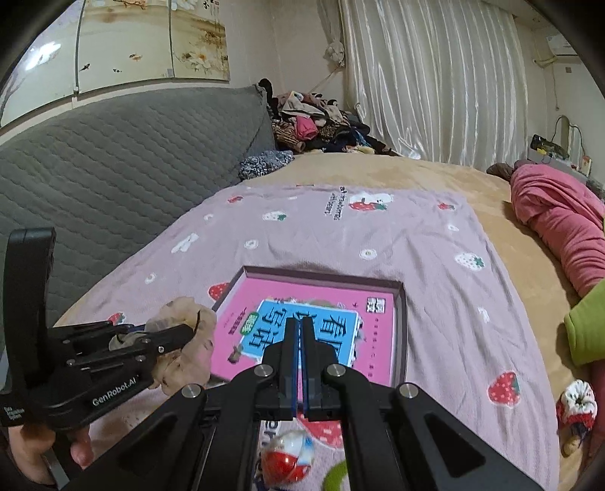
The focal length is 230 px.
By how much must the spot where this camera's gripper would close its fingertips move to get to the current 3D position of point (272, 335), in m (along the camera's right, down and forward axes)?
(-0.046, 0.075, 0.220)

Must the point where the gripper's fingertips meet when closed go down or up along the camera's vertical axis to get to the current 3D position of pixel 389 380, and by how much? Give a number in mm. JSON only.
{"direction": "down", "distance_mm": 117}

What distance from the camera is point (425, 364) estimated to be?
0.881ft

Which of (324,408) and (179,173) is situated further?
(179,173)

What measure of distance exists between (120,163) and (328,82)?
2304mm

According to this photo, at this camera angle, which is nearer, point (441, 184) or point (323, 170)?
point (441, 184)

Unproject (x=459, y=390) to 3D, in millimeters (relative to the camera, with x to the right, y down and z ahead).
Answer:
(212, 168, 220)

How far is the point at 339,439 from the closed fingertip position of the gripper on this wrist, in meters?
0.193

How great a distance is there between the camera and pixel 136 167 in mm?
628

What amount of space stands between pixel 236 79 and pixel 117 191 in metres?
1.452

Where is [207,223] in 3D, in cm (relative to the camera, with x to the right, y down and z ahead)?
(-28.9, -12.5, 67.5)

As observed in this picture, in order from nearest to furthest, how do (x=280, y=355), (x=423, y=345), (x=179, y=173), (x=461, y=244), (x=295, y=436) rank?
(x=280, y=355) < (x=295, y=436) < (x=423, y=345) < (x=461, y=244) < (x=179, y=173)

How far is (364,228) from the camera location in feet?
1.837

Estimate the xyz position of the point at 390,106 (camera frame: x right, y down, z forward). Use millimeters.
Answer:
(886, -1566, 1786)

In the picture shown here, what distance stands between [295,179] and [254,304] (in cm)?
74.8

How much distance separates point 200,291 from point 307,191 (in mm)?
538

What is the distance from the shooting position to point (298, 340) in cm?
10.4

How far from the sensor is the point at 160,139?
2.323ft

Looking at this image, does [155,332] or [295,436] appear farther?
[295,436]

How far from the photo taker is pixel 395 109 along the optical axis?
5.866ft

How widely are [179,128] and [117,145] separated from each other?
1.079 ft

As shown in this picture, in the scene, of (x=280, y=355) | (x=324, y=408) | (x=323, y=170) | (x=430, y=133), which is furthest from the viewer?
(x=430, y=133)

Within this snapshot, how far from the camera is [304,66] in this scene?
1870 millimetres

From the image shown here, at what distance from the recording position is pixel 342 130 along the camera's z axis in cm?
159.2

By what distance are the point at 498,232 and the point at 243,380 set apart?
0.767m

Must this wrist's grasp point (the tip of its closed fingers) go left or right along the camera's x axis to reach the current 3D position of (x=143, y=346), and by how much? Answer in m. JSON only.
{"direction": "left", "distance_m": 0.108}

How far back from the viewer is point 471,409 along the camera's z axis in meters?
0.191
